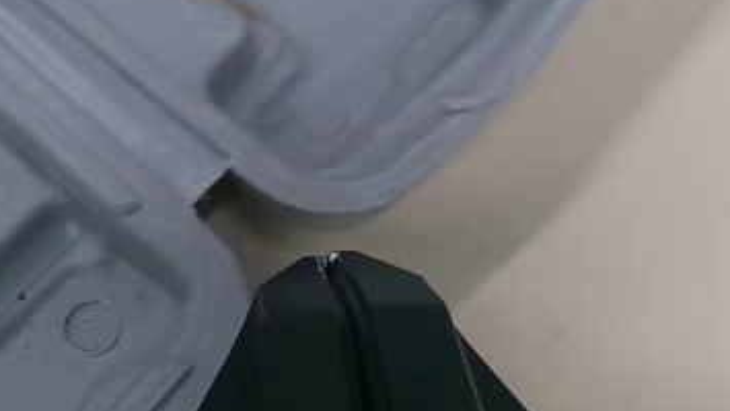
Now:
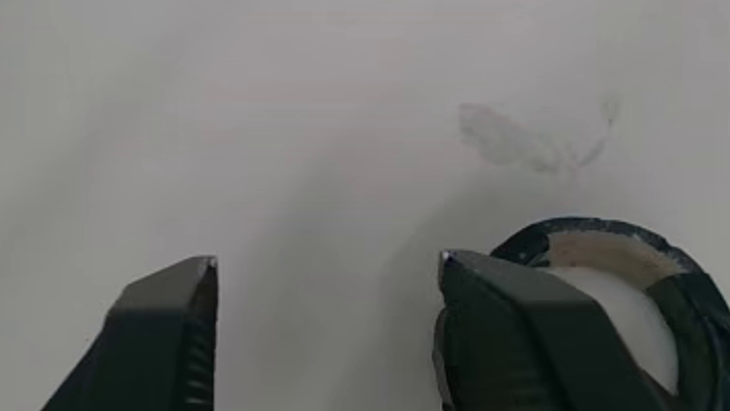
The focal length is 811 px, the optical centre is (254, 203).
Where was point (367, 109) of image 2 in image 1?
out of view
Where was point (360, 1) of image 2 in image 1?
out of view
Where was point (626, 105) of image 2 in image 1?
out of view
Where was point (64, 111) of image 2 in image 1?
out of view
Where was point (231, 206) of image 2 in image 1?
out of view
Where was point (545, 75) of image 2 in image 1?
out of view
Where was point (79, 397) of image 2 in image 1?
on the gripper
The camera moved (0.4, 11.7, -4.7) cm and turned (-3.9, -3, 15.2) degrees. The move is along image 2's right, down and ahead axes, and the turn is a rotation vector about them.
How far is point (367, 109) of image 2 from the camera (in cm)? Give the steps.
In image 1: out of view, so can't triangulate
Depth: about 14.7 cm
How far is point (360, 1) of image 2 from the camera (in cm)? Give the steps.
In image 1: out of view, so can't triangulate
Depth: about 15.4 cm
